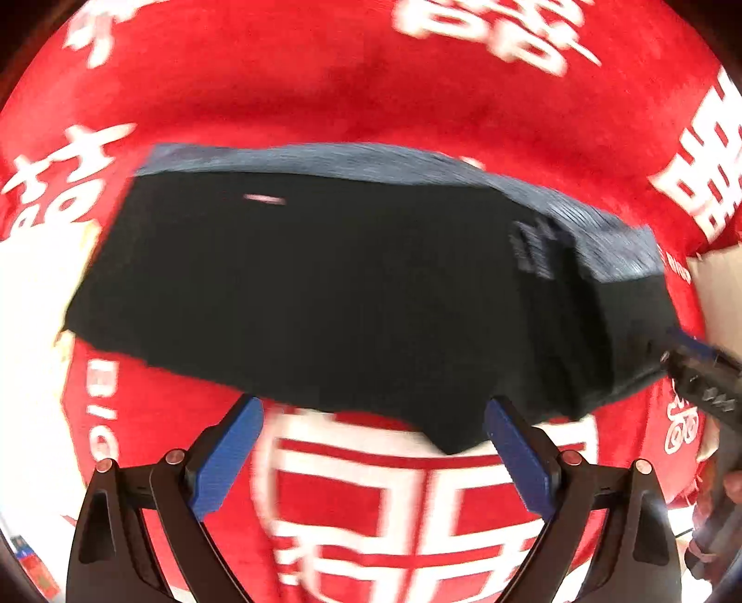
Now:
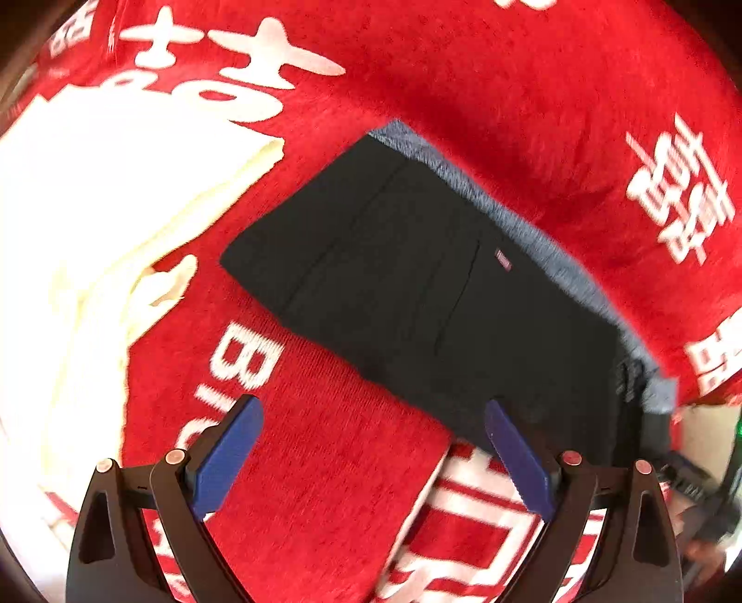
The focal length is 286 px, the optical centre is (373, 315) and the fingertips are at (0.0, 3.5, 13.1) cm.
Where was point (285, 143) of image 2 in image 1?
[102, 215]
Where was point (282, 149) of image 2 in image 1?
[98, 223]
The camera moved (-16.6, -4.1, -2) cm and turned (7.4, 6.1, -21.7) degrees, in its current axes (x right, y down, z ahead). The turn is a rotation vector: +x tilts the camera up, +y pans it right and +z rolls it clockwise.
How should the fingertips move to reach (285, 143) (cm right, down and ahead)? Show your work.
Match in image 1: (102, 215)
Lens distortion: too large to triangulate
Estimated depth ~ 17.8 cm
Right of the camera ~ -6.6 cm
Down from the camera ~ -12.8 cm
From the fingertips = (right, down, depth) - fingertips = (-6.6, -12.8, 17.8) - (0.0, 3.5, 13.1) = (-6.6, -16.3, 4.7) cm
Between the fingers? no
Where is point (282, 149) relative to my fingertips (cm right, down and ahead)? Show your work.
Match in image 1: (98, 223)
Lens distortion: too large to triangulate
Estimated depth ~ 16.7 cm
Right of the camera ~ -6.4 cm
Down from the camera ~ -11.5 cm
From the fingertips = (right, down, depth) - fingertips = (-6.4, -11.5, 16.7) - (0.0, 3.5, 13.1) = (-6.4, -15.0, 3.6) cm
Between the fingers? no
